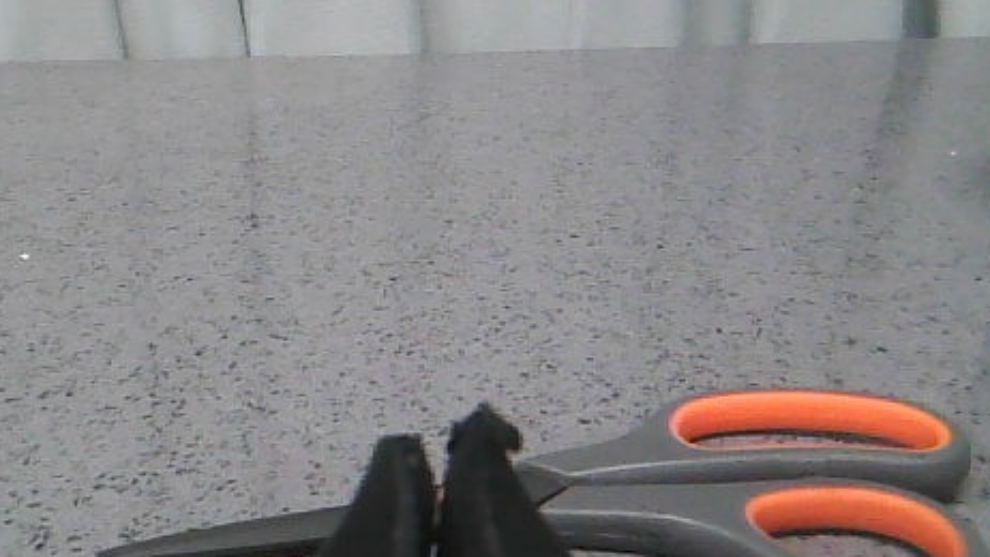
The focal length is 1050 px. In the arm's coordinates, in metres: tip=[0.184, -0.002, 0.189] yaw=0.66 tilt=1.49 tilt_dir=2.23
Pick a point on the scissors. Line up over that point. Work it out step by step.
Scissors: pixel (873, 463)
Spot straight below the gripper: below the picture
Error right in the picture ≈ 0.101 m
Error up in the picture ≈ 0.105 m
Picture right, in the arm's axes = (cos(yaw), sin(yaw)) = (cos(0.66), sin(0.66)) = (0.790, 0.613)
Picture up, in the arm's axes = (-sin(yaw), cos(yaw)) = (-0.613, 0.790)
Move = error right * picture right + error up * picture up = 0.101 * (0.790, 0.613) + 0.105 * (-0.613, 0.790) = (0.015, 0.145) m
Goal = tip + move = (0.184, -0.002) + (0.015, 0.145) = (0.199, 0.143) m
Length of the move = sqrt(0.015^2 + 0.145^2) = 0.146 m
Lined up before moving (within 0.02 m)? 0.146 >= 0.02, so no
